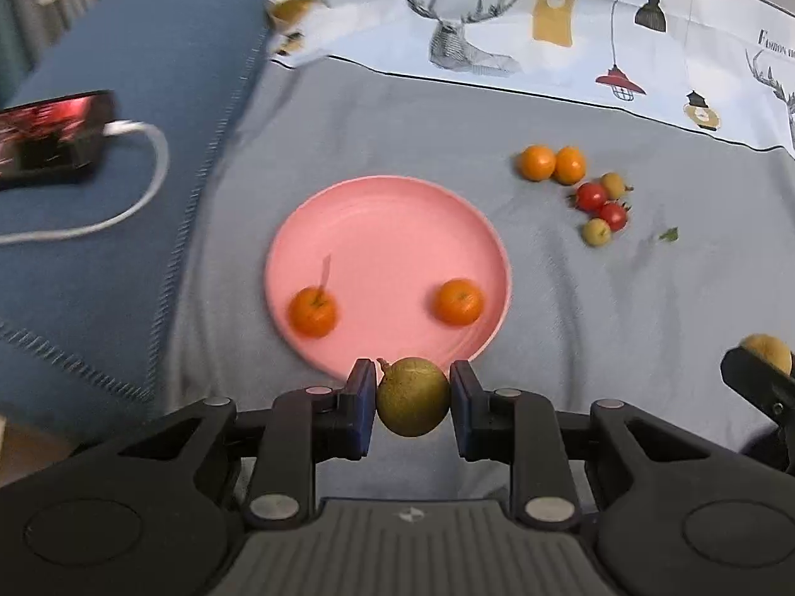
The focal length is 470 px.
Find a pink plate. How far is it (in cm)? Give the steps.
Position in the image: (394, 238)
Edge pixels: (265, 283), (510, 268)
Size in pixels = sqrt((510 - 265)**2 + (283 - 268)**2) = 245 px
Real size ~ 20.2 cm
Distance from the camera = focal length * real size / size in pixels = 470 * 20.2 / 245 = 38.8 cm
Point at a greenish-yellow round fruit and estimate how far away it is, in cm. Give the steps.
Position in the image: (412, 397)
Edge pixels: (413, 357), (413, 436)
Size in pixels = 436 - 357 = 79 px
Real size ~ 2.3 cm
Distance from the camera = focal length * real size / size in pixels = 470 * 2.3 / 79 = 13.7 cm
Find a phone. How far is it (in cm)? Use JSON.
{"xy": [43, 142], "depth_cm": 23.5}
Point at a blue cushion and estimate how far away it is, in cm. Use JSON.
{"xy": [54, 335], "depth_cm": 20.9}
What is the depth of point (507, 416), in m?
0.101
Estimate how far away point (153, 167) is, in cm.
29.2
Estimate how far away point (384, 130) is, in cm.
49.7
